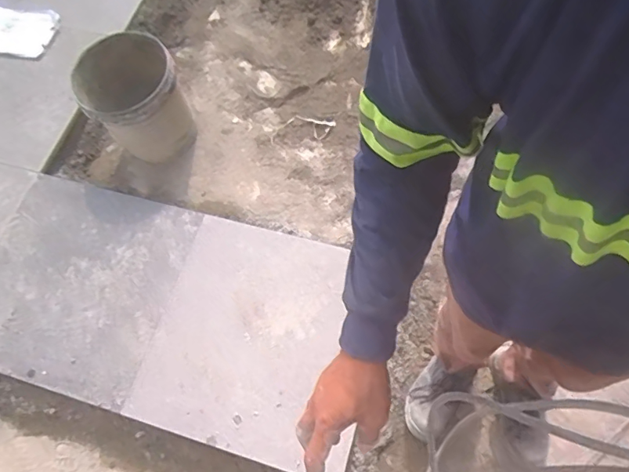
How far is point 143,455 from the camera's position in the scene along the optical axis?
1266mm

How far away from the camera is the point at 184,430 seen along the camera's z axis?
1211mm

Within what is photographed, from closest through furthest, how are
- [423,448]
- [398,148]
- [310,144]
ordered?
1. [398,148]
2. [423,448]
3. [310,144]

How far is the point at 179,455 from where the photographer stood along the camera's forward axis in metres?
1.245

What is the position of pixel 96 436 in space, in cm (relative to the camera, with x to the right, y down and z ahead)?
(-58.8, 54.1, 129.3)

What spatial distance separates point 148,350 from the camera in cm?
130.8

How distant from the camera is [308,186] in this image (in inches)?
61.97

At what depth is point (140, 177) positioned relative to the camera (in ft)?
5.393

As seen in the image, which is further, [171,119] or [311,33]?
[311,33]

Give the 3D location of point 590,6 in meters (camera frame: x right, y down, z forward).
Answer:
(0.116, -0.096, 0.199)

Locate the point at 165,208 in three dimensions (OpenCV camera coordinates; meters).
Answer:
(-0.460, -0.086, 1.481)

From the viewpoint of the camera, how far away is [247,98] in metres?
1.746

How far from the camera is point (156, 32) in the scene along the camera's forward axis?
1.846 metres

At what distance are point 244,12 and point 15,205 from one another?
3.652 ft

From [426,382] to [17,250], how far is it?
1.270m

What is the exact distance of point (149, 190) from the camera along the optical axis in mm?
1624

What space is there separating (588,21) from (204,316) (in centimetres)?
120.6

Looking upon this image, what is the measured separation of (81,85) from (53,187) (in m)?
0.347

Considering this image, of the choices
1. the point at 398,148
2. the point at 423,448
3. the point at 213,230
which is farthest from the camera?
the point at 213,230

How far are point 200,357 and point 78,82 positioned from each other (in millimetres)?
879

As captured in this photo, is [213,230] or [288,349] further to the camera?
[213,230]

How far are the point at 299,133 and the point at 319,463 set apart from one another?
4.244 feet

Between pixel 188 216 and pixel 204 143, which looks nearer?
pixel 188 216
